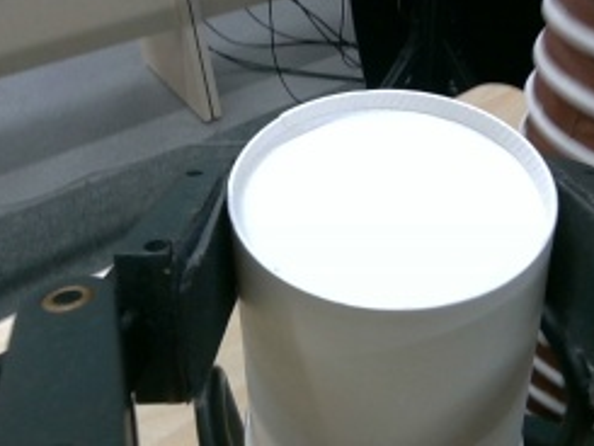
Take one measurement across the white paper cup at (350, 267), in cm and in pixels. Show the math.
Physical size ~ 4.8 cm
Edge pixels: (238, 267), (546, 267)
Apparent size = 546 - 238 = 308 px
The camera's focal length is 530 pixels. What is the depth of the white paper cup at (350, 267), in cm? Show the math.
Distance from the camera = focal length * physical size / apparent size = 530 * 4.8 / 308 = 8.3 cm
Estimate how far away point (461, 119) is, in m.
0.11
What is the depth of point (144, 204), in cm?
138.5
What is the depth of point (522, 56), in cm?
131.8
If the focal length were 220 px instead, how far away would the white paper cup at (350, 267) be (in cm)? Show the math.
Distance from the camera = focal length * physical size / apparent size = 220 * 4.8 / 308 = 3.4 cm
